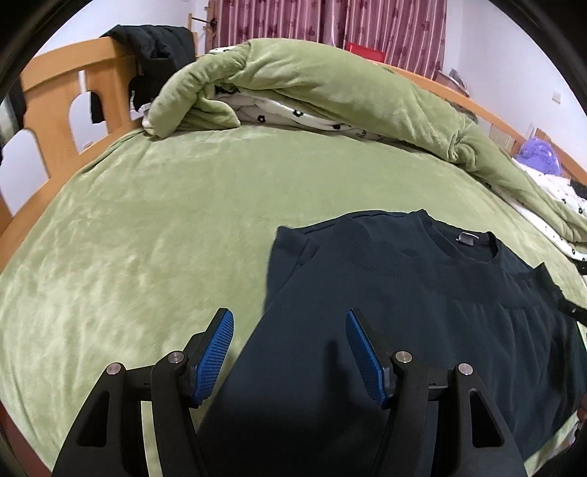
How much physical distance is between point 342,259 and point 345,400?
0.127 meters

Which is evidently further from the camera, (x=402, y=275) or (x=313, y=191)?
(x=313, y=191)

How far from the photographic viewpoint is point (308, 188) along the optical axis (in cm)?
32.2

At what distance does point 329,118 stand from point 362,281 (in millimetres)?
467

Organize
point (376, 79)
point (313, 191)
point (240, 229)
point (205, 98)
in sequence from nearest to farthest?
1. point (240, 229)
2. point (313, 191)
3. point (376, 79)
4. point (205, 98)

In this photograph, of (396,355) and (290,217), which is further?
(290,217)

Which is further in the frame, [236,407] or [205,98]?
[205,98]

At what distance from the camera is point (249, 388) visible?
0.120 metres

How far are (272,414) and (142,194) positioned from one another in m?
0.357

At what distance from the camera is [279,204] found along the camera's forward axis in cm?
29.0

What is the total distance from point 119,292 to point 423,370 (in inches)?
9.97

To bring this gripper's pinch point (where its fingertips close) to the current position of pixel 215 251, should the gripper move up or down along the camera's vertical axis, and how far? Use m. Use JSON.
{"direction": "up", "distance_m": 0.039}

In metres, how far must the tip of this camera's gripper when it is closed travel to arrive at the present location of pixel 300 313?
0.031

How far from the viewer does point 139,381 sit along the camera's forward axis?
0.061 m

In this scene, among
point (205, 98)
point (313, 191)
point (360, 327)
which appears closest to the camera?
point (360, 327)

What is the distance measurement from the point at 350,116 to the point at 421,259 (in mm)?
412

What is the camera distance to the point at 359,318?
10.2 cm

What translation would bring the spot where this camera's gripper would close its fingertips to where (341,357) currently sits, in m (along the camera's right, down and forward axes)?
(0.034, 0.033, 0.006)

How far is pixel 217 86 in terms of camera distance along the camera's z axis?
18.33 inches

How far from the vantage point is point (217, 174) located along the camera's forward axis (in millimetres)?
342

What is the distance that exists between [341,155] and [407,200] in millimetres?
174

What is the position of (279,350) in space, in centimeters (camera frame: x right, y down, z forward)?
(-0.7, 6.2, 13.8)

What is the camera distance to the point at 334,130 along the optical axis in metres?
0.515

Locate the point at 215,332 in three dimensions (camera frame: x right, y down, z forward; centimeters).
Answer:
(-3.3, 3.4, 9.1)

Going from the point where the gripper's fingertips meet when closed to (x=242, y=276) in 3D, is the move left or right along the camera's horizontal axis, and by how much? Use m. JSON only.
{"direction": "left", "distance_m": 0.045}

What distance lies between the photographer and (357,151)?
44.9 centimetres

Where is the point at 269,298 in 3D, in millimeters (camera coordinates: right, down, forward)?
(-17, 35, 183)
